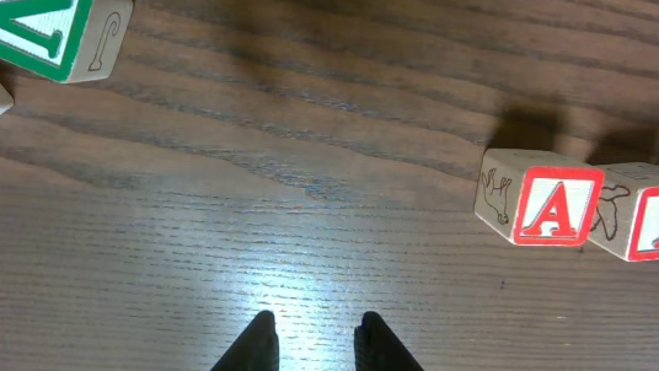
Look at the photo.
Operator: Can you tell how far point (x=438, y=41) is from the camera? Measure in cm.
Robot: Maybe 15.0 cm.
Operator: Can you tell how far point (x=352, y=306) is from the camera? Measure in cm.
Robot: Maybe 17.9 cm.
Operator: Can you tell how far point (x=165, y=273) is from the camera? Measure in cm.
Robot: Maybe 16.4 cm.
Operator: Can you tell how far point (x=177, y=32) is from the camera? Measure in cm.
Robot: Maybe 13.8 cm.
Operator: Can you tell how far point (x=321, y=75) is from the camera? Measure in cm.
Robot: Maybe 14.8 cm.
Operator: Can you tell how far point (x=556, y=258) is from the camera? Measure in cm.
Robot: Maybe 18.4 cm.
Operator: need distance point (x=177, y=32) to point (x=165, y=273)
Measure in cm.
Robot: About 9.5 cm apart.
